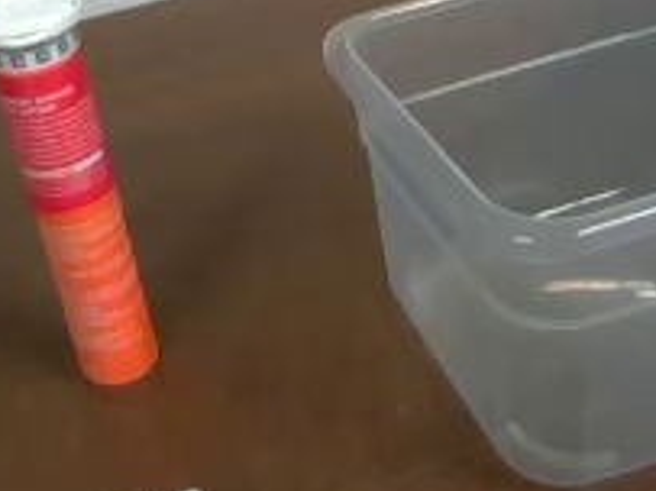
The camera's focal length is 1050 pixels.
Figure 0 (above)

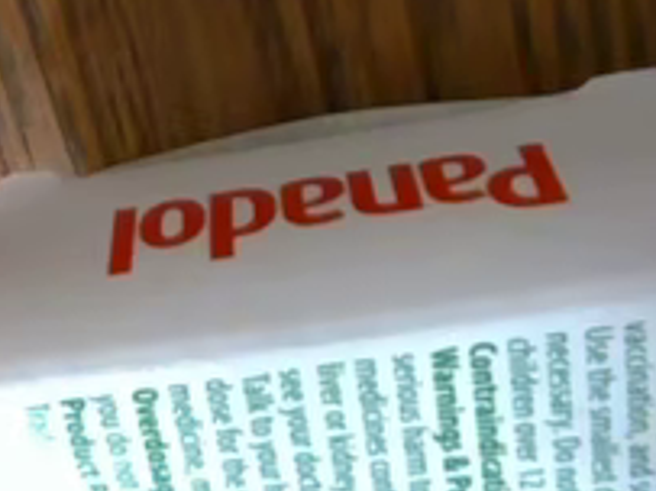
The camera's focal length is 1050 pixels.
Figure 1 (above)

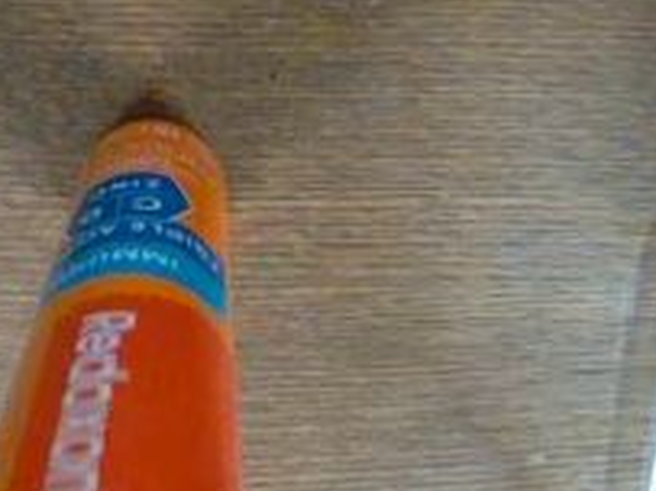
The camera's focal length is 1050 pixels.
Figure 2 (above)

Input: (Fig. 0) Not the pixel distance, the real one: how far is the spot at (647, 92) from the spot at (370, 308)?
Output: 12.6 centimeters.
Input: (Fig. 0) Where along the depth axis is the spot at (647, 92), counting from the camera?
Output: 38.3 centimeters.
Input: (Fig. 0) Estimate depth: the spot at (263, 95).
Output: 51.4 centimeters.
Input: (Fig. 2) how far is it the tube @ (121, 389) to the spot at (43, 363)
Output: 1.3 centimeters.
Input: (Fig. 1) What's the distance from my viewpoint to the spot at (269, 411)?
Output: 6.3 centimeters.
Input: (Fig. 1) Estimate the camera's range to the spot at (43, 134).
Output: 8.4 centimeters.
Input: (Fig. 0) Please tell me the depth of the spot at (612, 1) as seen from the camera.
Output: 35.8 centimeters.
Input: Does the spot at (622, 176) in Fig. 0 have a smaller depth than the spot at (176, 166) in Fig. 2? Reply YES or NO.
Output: NO.
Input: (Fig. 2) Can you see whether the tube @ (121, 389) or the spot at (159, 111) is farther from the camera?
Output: The spot at (159, 111).
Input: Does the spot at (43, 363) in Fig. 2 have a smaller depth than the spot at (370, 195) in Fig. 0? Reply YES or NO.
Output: YES.
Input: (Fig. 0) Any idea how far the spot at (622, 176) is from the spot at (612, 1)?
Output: 7.2 centimeters.
